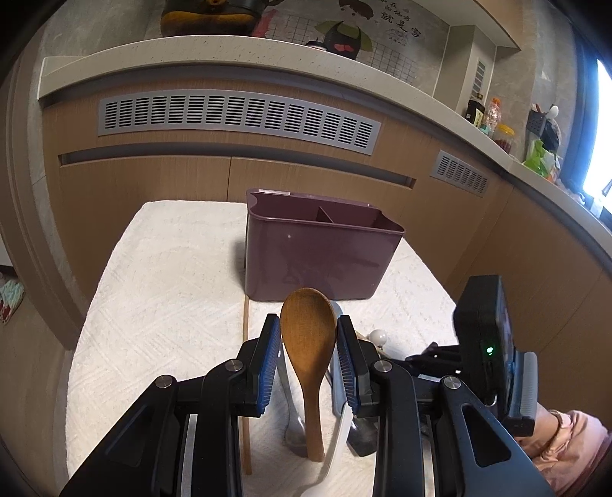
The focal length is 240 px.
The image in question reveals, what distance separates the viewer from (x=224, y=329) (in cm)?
23.2

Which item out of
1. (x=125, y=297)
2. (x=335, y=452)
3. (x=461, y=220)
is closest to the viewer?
(x=335, y=452)

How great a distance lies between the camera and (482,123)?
2.214ft

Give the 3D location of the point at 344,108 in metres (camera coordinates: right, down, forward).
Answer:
(0.075, -0.297, 0.393)

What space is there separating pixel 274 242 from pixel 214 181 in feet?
0.972

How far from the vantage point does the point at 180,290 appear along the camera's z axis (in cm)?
25.4

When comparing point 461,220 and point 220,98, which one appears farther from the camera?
point 461,220

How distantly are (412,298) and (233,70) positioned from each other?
499 mm

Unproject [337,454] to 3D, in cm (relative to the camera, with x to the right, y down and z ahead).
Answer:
(2.7, 17.0, 15.0)

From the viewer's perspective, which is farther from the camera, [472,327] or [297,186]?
[297,186]

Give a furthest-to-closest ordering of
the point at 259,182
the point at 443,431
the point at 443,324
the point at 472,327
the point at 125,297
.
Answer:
the point at 259,182 > the point at 443,324 > the point at 125,297 > the point at 472,327 > the point at 443,431

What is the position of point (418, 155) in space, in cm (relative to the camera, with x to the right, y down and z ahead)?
(27.4, -25.2, 49.0)

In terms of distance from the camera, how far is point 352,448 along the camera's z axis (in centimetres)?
15.7

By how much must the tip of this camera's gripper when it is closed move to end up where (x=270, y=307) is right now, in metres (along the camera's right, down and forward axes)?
(-0.043, 0.023, 0.141)

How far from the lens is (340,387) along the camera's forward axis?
0.204m

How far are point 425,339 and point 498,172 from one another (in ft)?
2.325

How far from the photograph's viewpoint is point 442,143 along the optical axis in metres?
0.477

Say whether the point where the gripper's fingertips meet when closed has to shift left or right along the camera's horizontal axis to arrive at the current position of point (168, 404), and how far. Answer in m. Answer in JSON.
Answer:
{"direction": "left", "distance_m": 0.043}

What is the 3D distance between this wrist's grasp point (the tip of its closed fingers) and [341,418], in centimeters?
12.8

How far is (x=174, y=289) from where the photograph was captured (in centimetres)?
25.3

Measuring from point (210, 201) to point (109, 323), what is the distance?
1.043 ft

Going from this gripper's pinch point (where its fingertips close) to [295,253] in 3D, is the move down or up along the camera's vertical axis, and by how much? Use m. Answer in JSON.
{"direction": "up", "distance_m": 0.040}

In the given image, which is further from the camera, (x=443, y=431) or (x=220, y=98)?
(x=220, y=98)

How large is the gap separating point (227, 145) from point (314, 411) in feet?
1.459

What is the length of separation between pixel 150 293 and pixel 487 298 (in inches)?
12.70

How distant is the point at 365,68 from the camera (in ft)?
1.055

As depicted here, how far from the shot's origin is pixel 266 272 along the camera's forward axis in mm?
244
